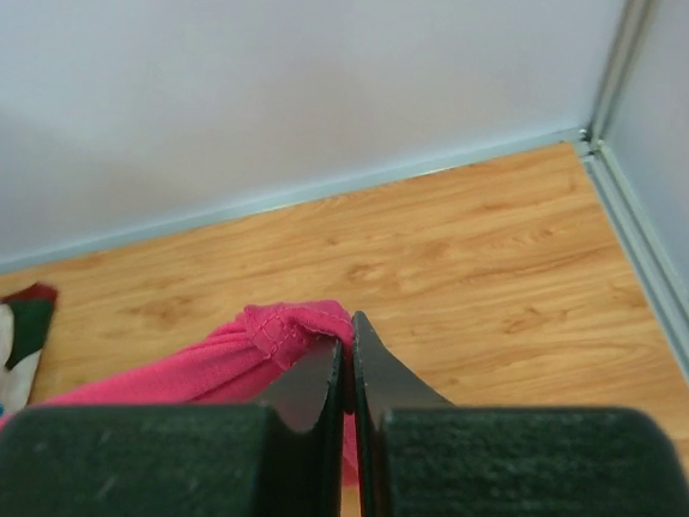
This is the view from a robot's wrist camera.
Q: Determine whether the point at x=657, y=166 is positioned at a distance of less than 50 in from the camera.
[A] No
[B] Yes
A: B
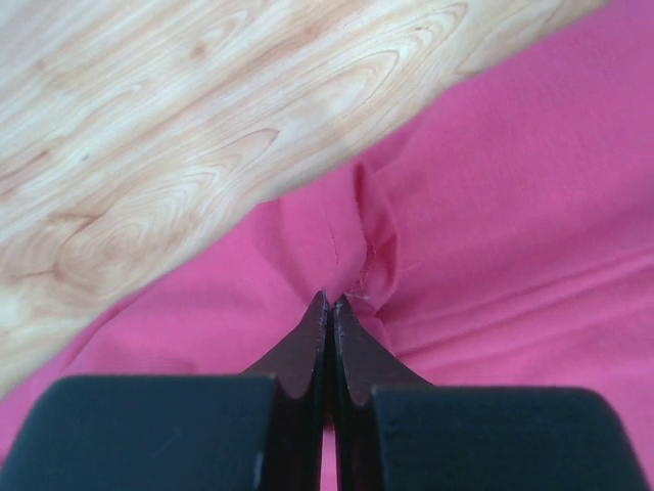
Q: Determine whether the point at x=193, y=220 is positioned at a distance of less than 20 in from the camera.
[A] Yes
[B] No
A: A
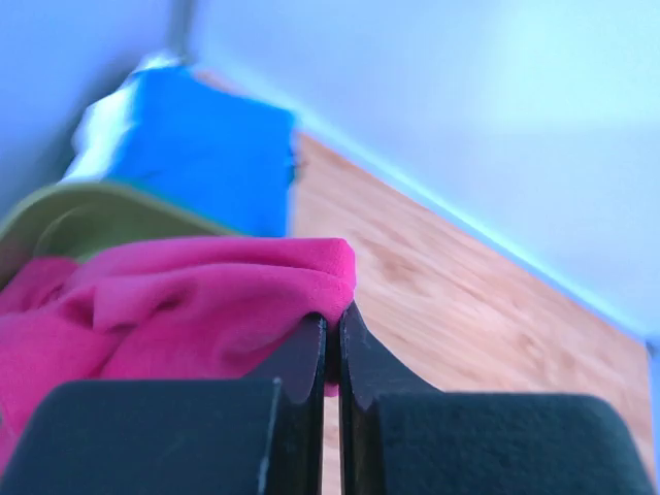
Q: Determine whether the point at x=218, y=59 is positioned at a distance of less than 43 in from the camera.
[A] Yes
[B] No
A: A
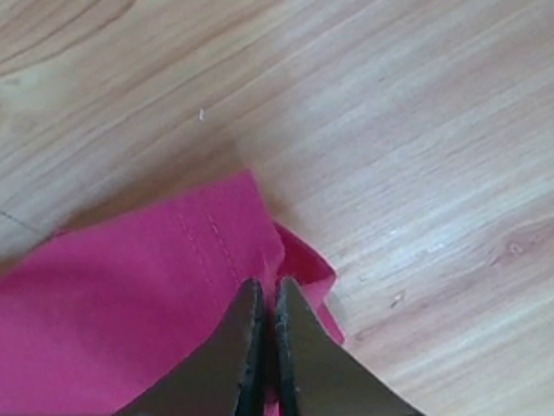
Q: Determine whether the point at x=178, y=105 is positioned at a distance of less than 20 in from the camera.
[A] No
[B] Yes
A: B
